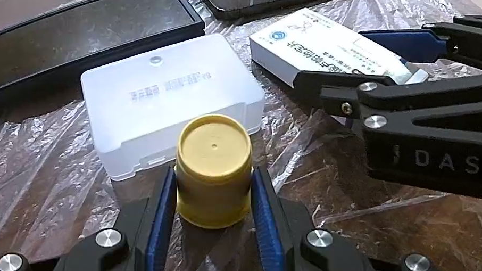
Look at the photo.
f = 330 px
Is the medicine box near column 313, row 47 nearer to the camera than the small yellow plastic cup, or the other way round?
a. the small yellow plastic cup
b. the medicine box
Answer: a
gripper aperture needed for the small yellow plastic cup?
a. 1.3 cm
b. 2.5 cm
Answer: b
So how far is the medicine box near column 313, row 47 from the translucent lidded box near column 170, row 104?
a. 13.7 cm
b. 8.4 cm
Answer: b
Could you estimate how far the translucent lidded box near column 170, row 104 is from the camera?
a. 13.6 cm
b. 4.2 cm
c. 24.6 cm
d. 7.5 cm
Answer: a
